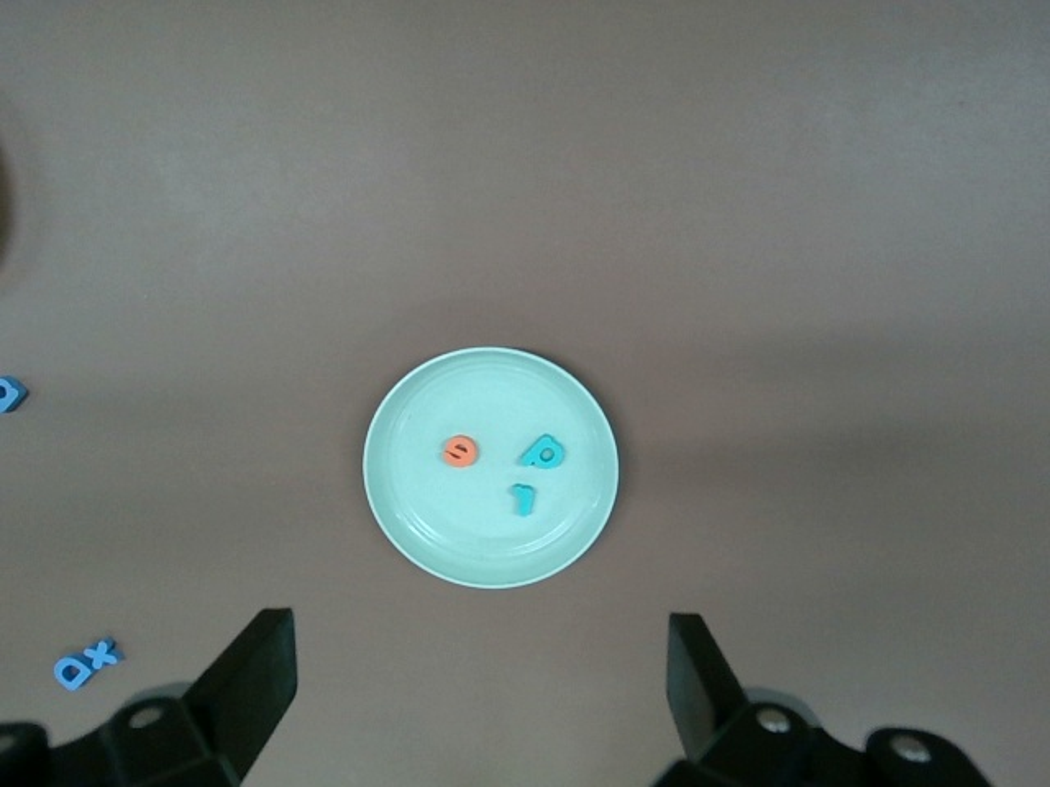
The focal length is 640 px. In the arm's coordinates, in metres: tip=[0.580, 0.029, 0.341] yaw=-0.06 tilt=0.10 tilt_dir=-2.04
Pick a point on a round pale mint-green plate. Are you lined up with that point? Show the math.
Round pale mint-green plate: at (453, 520)
Spot straight below the gripper: (528, 382)
Error right in the picture ≈ -0.063 m
Error up in the picture ≈ -0.116 m
Picture right, in the arm's axes = (cos(yaw), sin(yaw)) = (cos(-0.06), sin(-0.06)) = (0.998, -0.060)
Picture up, in the arm's axes = (-sin(yaw), cos(yaw)) = (0.060, 0.998)
Move = error right × picture right + error up × picture up = -0.063 × (0.998, -0.060) + (-0.116) × (0.060, 0.998) = (-0.070, -0.112) m
Goal = tip + move = (0.580, 0.029) + (-0.070, -0.112) = (0.510, -0.083) m
Length of the move = √((-0.070)² + (-0.112)²) = 0.132 m
Lined up (within 0.02 m)? 0.132 ≥ 0.02, so no
